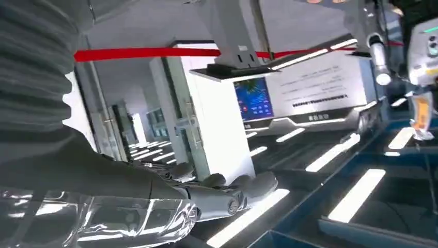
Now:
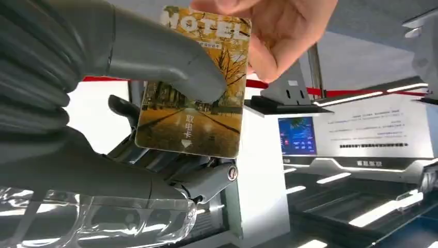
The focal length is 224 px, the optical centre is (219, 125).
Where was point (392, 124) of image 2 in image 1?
[333, 79]
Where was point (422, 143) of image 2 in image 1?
[358, 93]
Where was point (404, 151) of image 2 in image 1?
[345, 101]
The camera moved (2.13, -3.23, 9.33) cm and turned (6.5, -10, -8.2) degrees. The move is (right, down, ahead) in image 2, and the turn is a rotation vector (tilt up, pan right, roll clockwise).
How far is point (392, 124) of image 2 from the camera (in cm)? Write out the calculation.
In image 1: (333, 79)
Lens distortion: small
Corrected for the turn = (333, 79) rotated by (-6.5, 10, 8.2) degrees = (390, 122)
Shift in x = 390 − 392 = -2 px, too small to triangulate
Depth ≈ 438.5 cm
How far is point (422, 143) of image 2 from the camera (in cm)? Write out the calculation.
In image 1: (358, 93)
Lens distortion: small
Corrected for the turn = (358, 93) rotated by (-6.5, 10, 8.2) degrees = (420, 142)
Shift in x = 420 − 422 = -2 px, too small to triangulate
Depth ≈ 402.9 cm
